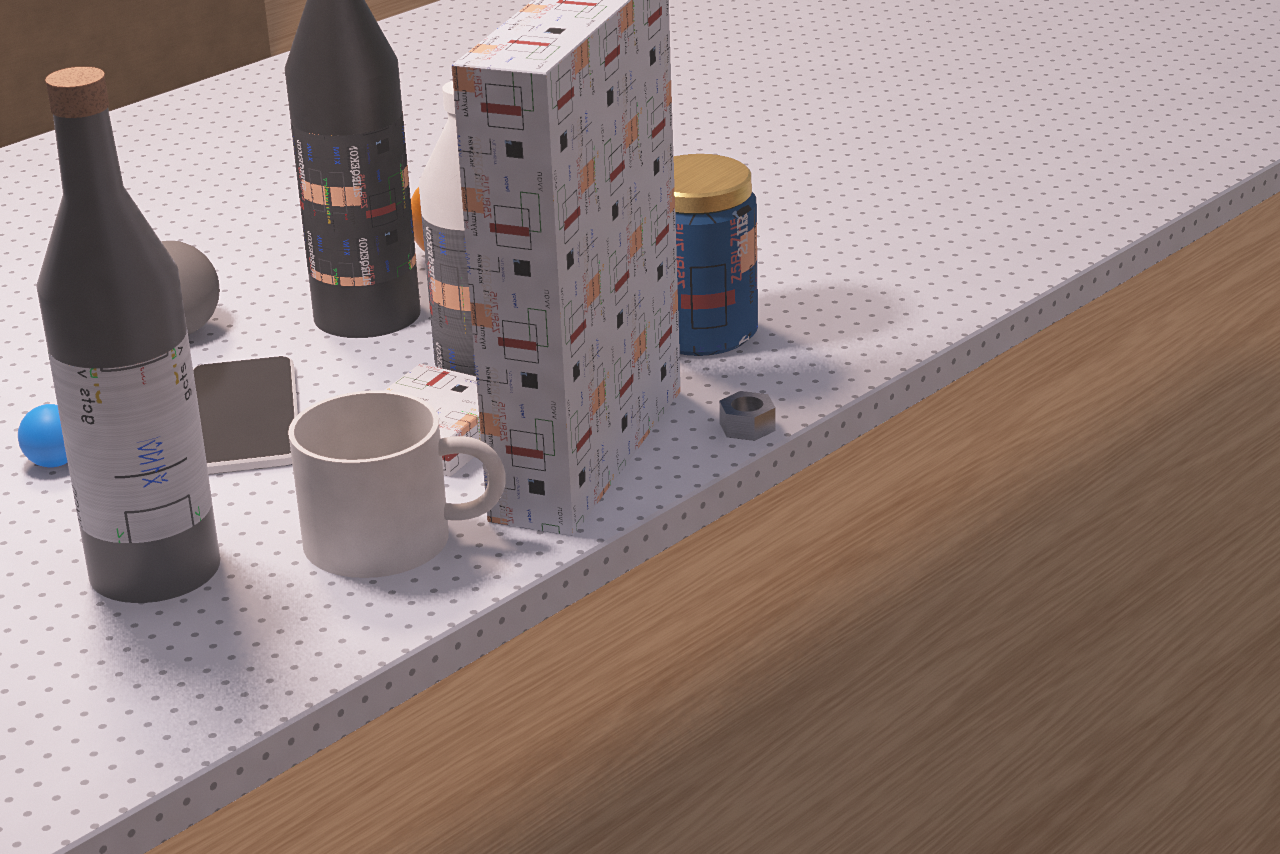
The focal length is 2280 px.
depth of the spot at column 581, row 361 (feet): 4.3
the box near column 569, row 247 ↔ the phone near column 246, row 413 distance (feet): 1.0
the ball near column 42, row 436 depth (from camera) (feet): 4.6
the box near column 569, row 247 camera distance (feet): 4.2
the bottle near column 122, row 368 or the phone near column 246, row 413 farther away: phone
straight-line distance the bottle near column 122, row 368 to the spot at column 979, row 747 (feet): 4.8
